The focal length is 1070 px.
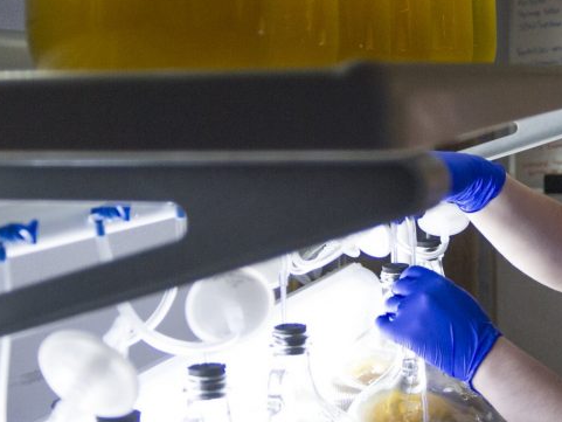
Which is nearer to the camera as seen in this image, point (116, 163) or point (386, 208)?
point (386, 208)

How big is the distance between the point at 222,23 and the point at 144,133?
166 millimetres

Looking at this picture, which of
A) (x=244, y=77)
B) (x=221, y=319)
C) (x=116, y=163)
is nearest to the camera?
(x=244, y=77)

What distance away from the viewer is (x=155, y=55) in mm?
604

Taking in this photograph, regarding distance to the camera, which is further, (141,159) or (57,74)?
(141,159)

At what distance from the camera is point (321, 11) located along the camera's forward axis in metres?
0.79

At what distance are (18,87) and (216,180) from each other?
15cm

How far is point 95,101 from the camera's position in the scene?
473mm

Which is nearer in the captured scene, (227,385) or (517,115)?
(517,115)

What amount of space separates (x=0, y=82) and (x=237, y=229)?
0.52 ft

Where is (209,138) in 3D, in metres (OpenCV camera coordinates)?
(-0.03, -0.03, 0.45)

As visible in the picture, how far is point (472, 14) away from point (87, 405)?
69 cm

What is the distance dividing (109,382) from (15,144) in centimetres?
23

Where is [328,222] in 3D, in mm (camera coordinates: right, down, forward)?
(26, 6, 563)

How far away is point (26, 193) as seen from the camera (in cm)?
68

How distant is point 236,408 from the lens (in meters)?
1.08

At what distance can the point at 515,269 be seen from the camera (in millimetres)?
3344

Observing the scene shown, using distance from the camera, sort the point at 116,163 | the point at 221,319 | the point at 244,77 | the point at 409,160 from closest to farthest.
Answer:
the point at 244,77, the point at 409,160, the point at 116,163, the point at 221,319

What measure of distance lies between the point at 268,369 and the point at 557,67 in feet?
1.49

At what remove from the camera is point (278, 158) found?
584mm

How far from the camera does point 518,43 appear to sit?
11.0 ft

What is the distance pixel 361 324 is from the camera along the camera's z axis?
1.41 m

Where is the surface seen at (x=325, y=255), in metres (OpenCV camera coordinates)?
(0.05, 0.05, 1.30)
